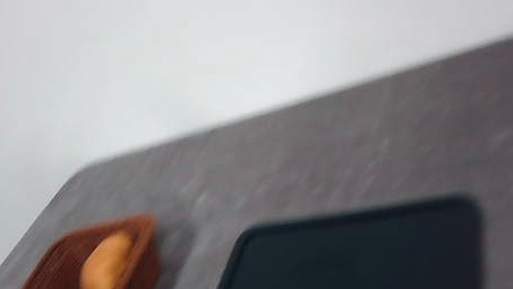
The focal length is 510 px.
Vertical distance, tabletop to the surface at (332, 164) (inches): 0.0
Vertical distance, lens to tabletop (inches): 14.0
